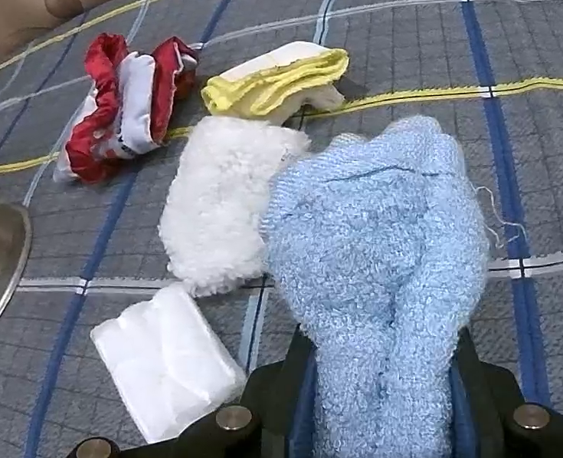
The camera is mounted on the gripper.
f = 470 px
**Question:** How far back from the lens is point 492,439? Answer in cm. Format: JSON
**Answer:** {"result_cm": 6.8}

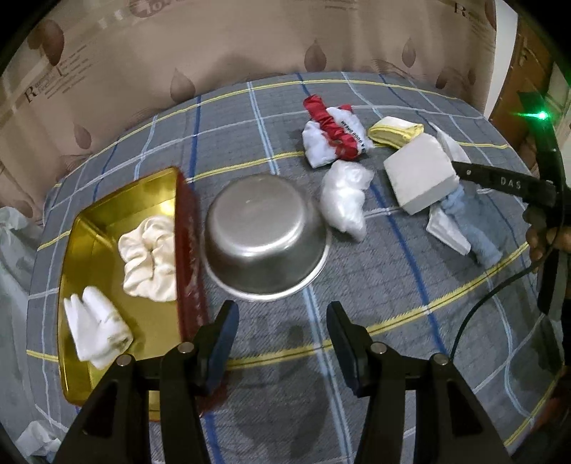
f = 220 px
**Question:** How far back from the lens is point 226,149? Answer in cm. Format: JSON
**Answer:** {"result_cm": 27.9}

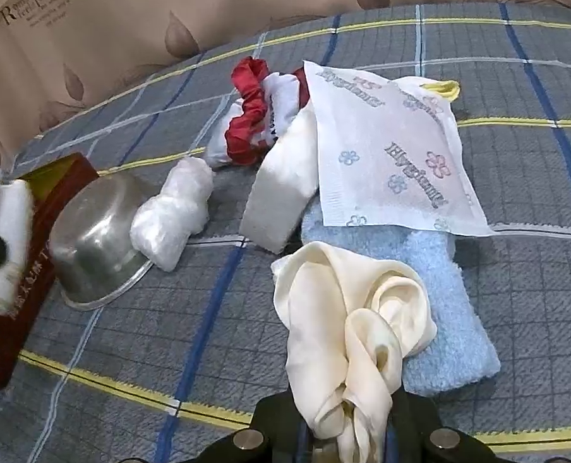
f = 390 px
**Question:** How far back from the lens is point 318,20? Answer in cm. Format: JSON
**Answer:** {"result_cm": 46.3}

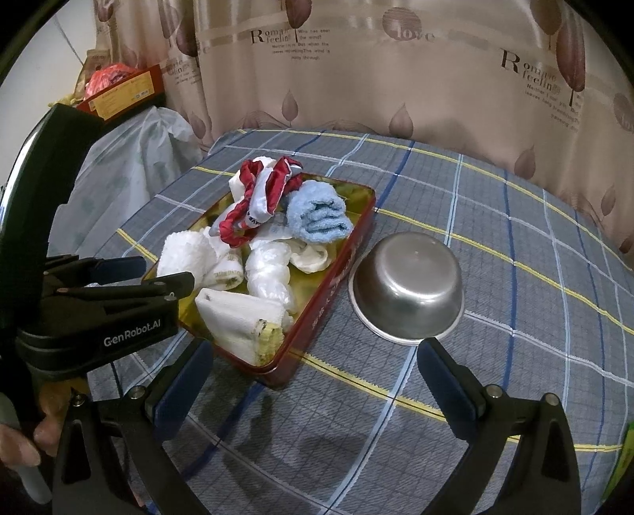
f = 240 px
**Question:** How far back from the lens is point 350,435? Answer in cm. Format: JSON
**Answer:** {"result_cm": 15.5}

